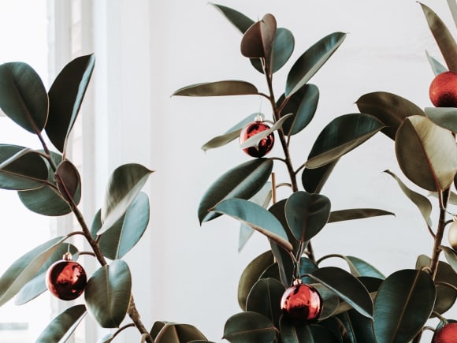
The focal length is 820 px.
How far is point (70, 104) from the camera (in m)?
1.25
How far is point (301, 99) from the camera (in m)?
1.46
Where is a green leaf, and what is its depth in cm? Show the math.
Location: (68, 98)
Opposite edges: (53, 143), (82, 56)
Span in pixels = sqrt((82 - 53)^2 + (143 - 56)^2) = 92 px
Physical span: about 14.0 cm
Depth = focal length * physical span / span in pixels = 820 * 14.0 / 92 = 124.8 cm
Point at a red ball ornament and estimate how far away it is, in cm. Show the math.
Location: (66, 278)
Opposite edges: (64, 255), (68, 300)
Span in pixels = sqrt((68 - 64)^2 + (300 - 255)^2) = 45 px
Physical span: about 6.7 cm
Depth = focal length * physical span / span in pixels = 820 * 6.7 / 45 = 122.1 cm
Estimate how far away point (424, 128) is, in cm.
116.0
